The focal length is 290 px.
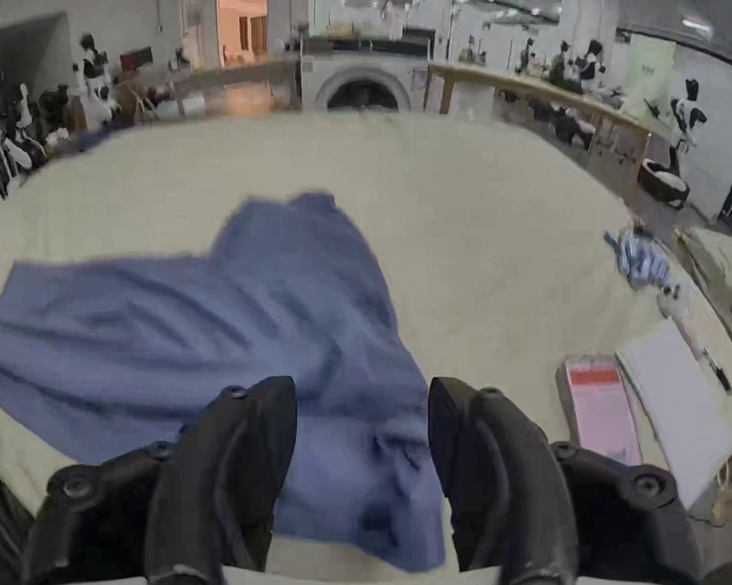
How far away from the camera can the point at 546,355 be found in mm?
253

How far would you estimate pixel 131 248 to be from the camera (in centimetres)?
32.4

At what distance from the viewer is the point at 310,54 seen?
96.2 cm

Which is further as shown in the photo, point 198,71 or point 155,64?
point 155,64

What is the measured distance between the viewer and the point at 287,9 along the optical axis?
11.673 ft

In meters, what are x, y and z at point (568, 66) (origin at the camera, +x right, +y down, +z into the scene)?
(3.378, -3.506, 2.917)

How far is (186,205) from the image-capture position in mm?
401

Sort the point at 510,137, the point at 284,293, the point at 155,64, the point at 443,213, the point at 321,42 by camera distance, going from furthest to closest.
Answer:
the point at 155,64 > the point at 321,42 > the point at 510,137 > the point at 443,213 > the point at 284,293

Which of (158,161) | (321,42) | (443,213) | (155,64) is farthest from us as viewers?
(155,64)

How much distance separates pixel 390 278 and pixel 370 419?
0.509 ft

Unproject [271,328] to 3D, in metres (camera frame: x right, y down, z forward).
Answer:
(-0.085, 0.034, 0.253)

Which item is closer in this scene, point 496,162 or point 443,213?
point 443,213

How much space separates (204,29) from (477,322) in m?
7.075

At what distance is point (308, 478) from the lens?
17.9cm

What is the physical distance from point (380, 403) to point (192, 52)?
6.742 metres

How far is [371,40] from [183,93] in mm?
1139

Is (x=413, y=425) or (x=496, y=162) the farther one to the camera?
(x=496, y=162)

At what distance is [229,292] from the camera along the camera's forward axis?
0.274 meters

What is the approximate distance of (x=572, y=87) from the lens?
1.275 metres

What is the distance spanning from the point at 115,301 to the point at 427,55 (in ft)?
4.617

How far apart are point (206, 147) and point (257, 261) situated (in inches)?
20.46

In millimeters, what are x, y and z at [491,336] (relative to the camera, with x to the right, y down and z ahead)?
(123, 46, 269)

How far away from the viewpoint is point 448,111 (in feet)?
3.915
